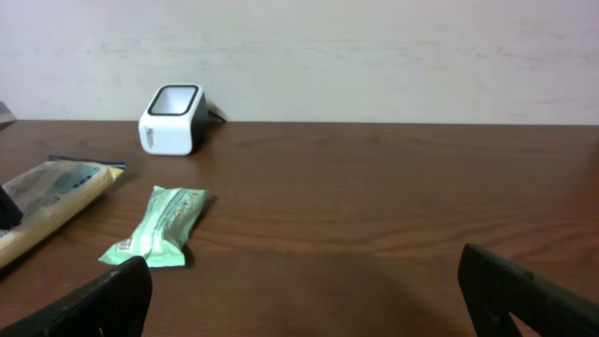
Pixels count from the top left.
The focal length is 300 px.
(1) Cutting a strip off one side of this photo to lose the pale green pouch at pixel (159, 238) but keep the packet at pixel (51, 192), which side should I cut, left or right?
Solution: right
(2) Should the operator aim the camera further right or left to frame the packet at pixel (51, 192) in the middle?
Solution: left
